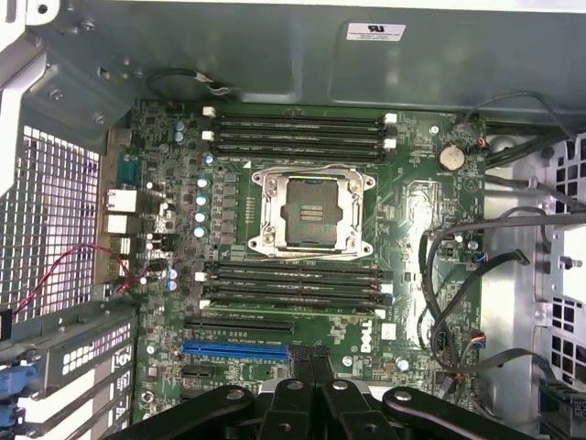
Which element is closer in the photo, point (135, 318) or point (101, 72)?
point (101, 72)

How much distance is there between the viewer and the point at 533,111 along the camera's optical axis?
0.29m

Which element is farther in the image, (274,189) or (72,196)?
(274,189)

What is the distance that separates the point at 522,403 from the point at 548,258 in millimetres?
128

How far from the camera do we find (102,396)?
25.9 cm

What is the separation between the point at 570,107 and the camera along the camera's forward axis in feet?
0.93

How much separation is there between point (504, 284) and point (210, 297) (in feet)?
0.84

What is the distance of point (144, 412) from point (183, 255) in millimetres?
139

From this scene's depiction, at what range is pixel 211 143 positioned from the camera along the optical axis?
0.30 metres

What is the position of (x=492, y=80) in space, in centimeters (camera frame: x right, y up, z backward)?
(13.8, 9.9, -24.6)

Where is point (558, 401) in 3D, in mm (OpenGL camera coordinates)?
(180, -119, -241)

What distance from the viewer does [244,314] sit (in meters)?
0.30

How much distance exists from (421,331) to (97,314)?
25.8 centimetres

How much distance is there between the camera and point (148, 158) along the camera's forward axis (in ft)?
1.03

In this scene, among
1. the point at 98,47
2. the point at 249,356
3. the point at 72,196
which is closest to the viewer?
the point at 98,47

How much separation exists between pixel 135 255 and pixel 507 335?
330 mm

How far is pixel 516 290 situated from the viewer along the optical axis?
31.4cm

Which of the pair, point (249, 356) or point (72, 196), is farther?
point (249, 356)

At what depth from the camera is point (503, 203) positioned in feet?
1.04

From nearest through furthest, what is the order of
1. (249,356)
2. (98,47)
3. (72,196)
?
1. (98,47)
2. (72,196)
3. (249,356)

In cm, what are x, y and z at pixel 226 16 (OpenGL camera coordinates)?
(-3.5, 11.1, -19.2)

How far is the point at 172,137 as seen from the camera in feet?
1.03

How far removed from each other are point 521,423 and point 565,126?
253mm
